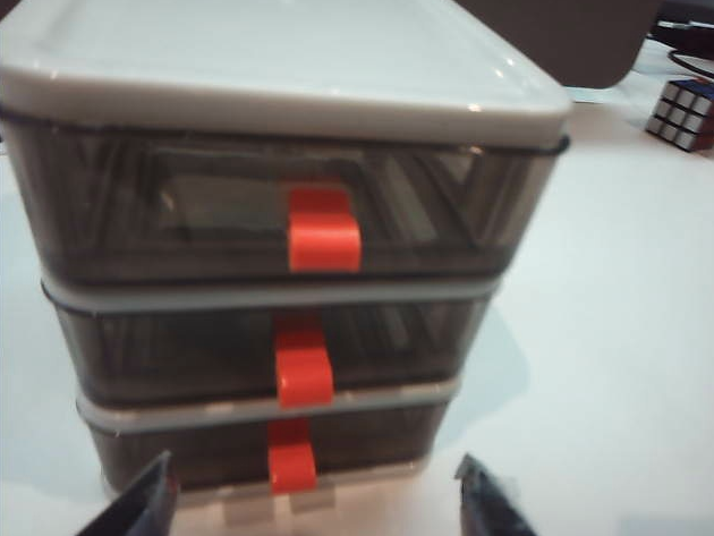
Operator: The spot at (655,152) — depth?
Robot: The depth is 0.570 m.
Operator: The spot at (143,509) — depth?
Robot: The depth is 0.081 m.
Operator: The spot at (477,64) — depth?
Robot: The depth is 0.152 m.
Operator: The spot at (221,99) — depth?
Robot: The depth is 0.108 m.
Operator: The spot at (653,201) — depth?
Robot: The depth is 0.471 m.
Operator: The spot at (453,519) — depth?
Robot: The depth is 0.207 m.
